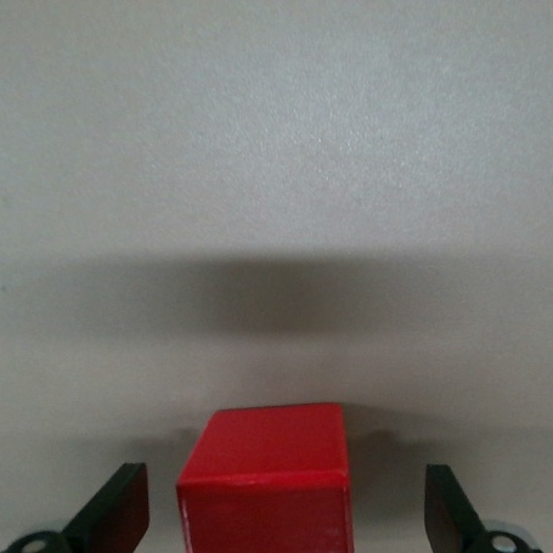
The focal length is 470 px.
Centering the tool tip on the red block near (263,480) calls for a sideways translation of 0.4 cm left.
